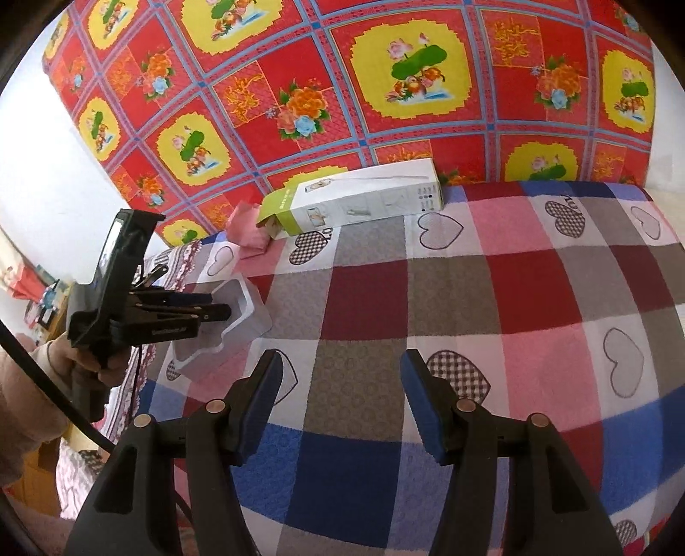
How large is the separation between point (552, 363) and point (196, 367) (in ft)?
1.061

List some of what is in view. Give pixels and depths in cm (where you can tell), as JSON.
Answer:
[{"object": "plain white wall", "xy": [39, 163]}, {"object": "loud red cloth", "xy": [343, 86], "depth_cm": 21.5}]

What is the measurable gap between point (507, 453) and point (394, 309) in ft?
0.537

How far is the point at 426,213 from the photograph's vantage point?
10.80 inches

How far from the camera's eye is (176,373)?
0.894ft

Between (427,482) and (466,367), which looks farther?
(466,367)

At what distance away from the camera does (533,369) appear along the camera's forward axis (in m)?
0.146

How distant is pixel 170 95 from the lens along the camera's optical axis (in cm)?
20.9

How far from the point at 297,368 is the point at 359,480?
10.8 centimetres

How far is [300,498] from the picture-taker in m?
0.145

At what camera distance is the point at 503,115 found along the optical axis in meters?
0.201

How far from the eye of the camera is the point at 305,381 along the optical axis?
0.680ft

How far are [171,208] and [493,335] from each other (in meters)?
0.495

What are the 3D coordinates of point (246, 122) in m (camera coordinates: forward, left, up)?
(0.254, 0.115, 0.196)

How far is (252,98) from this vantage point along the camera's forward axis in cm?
22.9

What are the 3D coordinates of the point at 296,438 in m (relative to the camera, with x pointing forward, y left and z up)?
(0.178, 0.036, -0.117)

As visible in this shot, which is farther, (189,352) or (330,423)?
(189,352)
